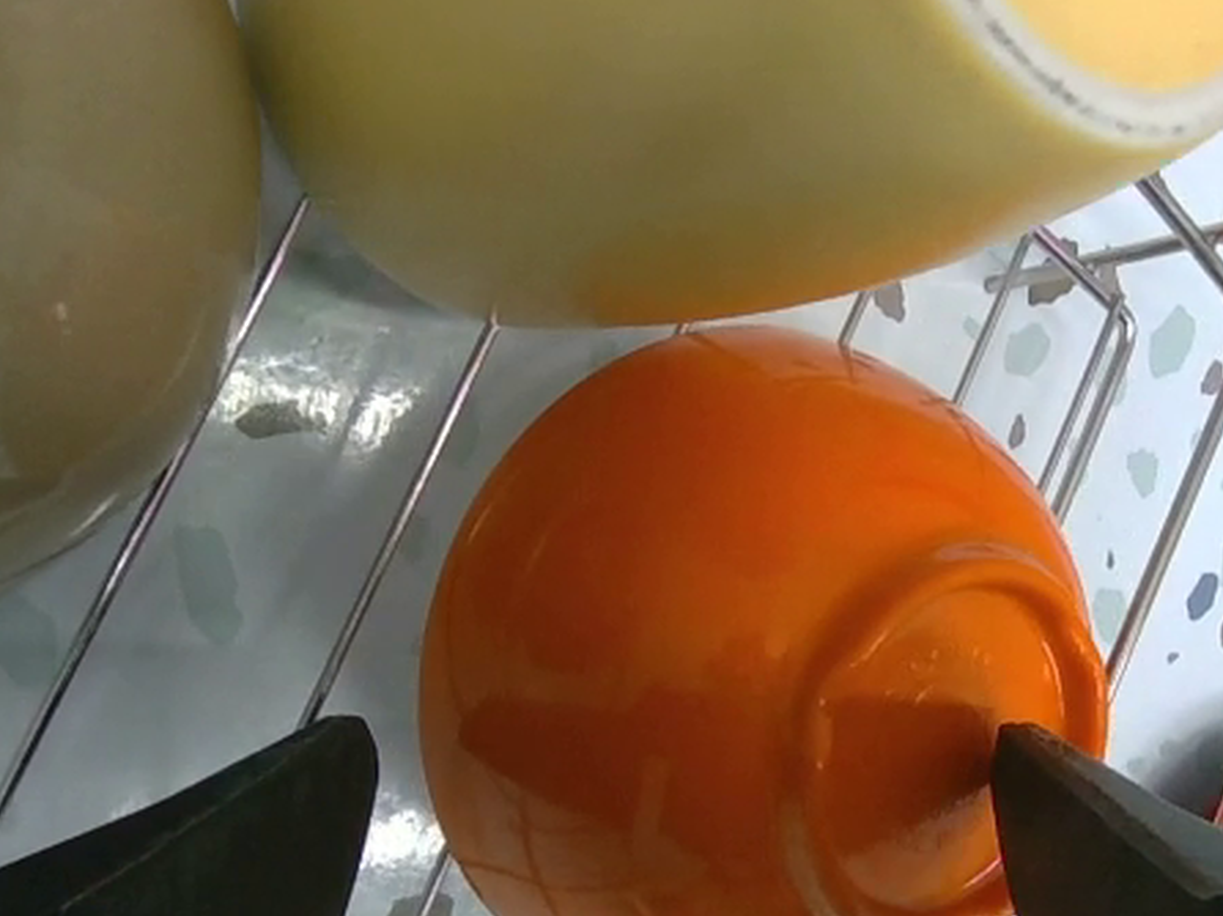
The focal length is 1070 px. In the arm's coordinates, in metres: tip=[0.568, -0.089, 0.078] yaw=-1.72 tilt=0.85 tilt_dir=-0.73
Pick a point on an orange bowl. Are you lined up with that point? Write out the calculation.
Orange bowl: at (755, 593)
Spot straight below the gripper: (679, 739)
Offset right in the picture ≈ 0.000 m
Offset up in the picture ≈ 0.023 m
Picture right, in the arm's axes = (cos(yaw), sin(yaw)) = (cos(-1.72), sin(-1.72)) = (-0.149, -0.989)
Picture up, in the arm's axes = (-sin(yaw), cos(yaw)) = (0.989, -0.149)
Move = offset right · picture right + offset up · picture up = 0.000 · (-0.149, -0.989) + 0.023 · (0.989, -0.149) = (0.023, -0.003) m
New position = tip + move = (0.568, -0.089) + (0.023, -0.003) = (0.591, -0.092) m
Distance to move = √(0.023² + (-0.003)²) = 0.023 m
Lined up (within 0.02 m)? 0.023 ≥ 0.02, so no
